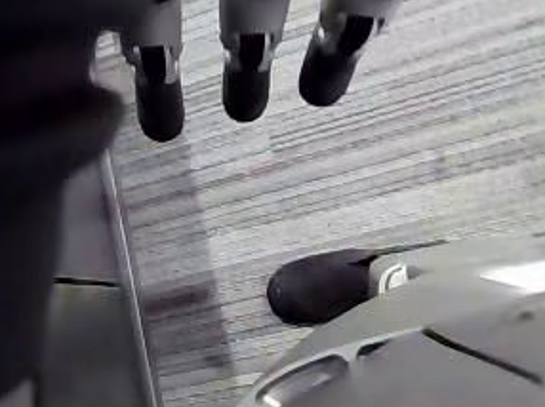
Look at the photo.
please estimate depth for the surface at (536, 200)
~23.9 inches
Is the surface at (484, 77) nearer than 10 inches to the camera or not? True or false?
false
How far is the surface at (410, 12) to the surface at (486, 59)?
~3.5 inches
How far away does the surface at (448, 8) sit from the point where this was shot?
~24.8 inches
Determine whether the surface at (330, 151) is positioned at a distance of less than 40 inches from the camera. True or false?
true
So is the surface at (486, 59) further from the camera than 10 inches, would you say? True or false?
true
I want to know how far the surface at (214, 251) is from the surface at (330, 151).
~6.4 inches
distance camera the surface at (410, 12)
~24.9 inches
